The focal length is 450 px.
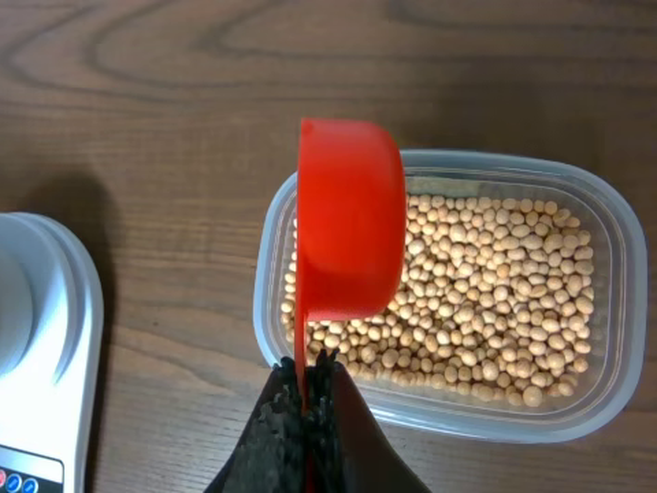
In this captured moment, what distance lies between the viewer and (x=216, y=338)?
28.8 centimetres

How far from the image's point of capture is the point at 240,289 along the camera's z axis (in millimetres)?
288

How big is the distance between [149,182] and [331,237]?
0.841 ft

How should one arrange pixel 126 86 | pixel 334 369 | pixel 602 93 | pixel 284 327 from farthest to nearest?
1. pixel 126 86
2. pixel 602 93
3. pixel 284 327
4. pixel 334 369

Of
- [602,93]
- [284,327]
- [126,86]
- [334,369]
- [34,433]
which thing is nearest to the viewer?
[334,369]

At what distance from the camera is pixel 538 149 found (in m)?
0.26

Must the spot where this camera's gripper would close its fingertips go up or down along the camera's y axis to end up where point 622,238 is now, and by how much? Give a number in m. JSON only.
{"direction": "up", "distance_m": 0.037}

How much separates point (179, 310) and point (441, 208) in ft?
0.60

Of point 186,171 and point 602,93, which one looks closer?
point 602,93

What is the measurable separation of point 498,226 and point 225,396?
19.3 cm

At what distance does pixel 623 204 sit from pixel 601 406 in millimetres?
78

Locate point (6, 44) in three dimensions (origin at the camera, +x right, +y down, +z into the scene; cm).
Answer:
(-27.9, -17.5, 36.1)

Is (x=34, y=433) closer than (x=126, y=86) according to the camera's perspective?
Yes

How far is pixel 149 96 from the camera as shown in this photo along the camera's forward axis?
322 mm

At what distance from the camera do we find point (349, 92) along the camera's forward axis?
290mm

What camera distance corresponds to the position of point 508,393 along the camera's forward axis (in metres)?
0.20

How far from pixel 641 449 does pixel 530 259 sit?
0.12 metres

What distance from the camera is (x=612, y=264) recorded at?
0.19 meters

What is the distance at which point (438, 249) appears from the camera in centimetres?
22.7

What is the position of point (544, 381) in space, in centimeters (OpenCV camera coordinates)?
(9.2, 5.8, 19.5)

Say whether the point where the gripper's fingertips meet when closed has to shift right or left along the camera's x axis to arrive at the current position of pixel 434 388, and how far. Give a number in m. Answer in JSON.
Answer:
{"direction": "right", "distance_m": 0.056}

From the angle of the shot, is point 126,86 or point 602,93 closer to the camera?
point 602,93

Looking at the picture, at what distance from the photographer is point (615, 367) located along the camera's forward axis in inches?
7.03

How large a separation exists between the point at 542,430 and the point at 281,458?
152 mm

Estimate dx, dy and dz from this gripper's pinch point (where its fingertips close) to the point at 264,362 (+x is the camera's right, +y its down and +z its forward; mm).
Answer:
(-33, 39, 184)

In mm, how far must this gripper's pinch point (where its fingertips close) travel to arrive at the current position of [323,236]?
37

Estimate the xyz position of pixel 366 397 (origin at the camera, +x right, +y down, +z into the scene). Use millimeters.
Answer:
(16, 66, 195)
